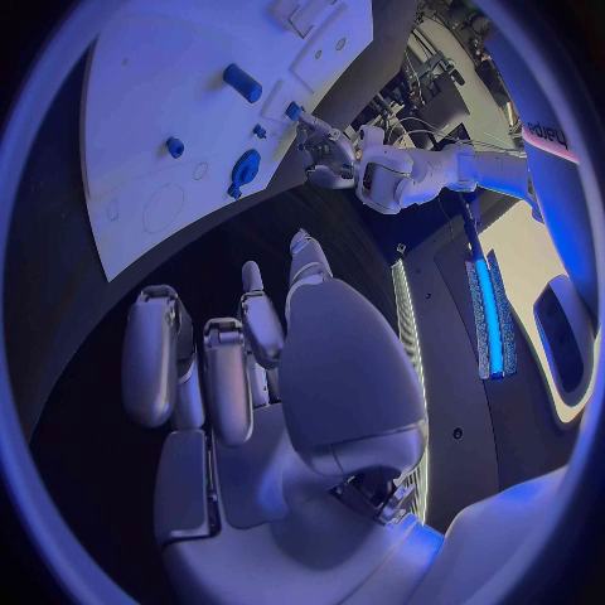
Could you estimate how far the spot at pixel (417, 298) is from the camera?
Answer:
Approximately 1805 millimeters.
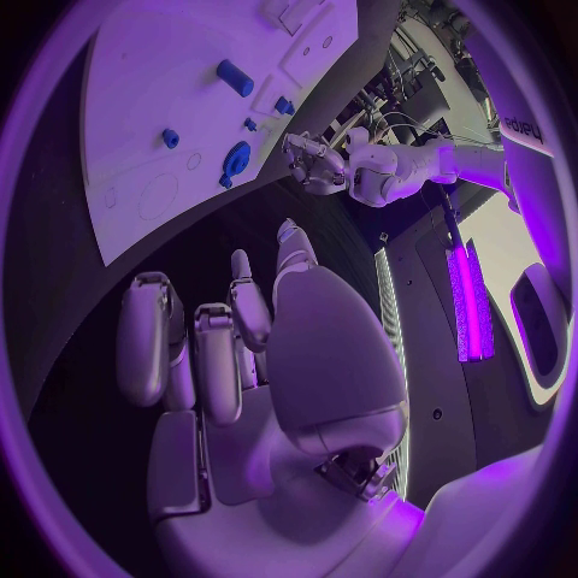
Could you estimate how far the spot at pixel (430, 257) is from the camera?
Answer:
Approximately 1564 millimeters.
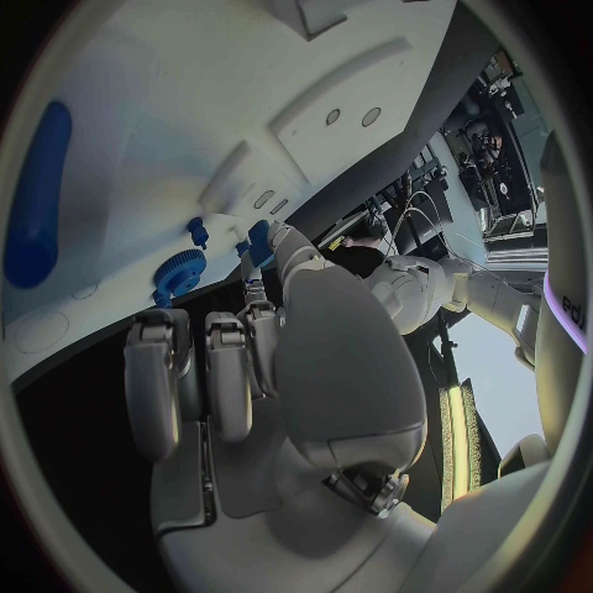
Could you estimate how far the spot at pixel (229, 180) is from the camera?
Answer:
Approximately 99 millimeters.
